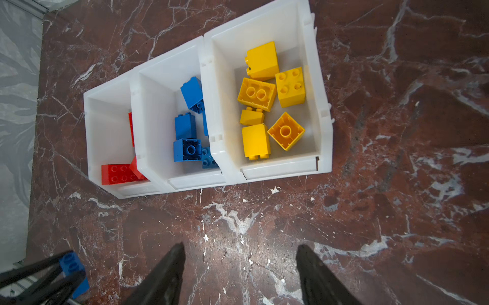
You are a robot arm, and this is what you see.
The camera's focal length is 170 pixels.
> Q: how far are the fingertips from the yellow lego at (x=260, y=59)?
My estimate: 8.7 inches.
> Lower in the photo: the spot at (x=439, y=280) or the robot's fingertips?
In the photo, the spot at (x=439, y=280) appears lower than the robot's fingertips.
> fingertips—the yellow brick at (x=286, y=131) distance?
Around 6.2 inches, I'd say.
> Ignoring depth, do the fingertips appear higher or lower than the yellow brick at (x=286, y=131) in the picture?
The fingertips are lower in the picture.
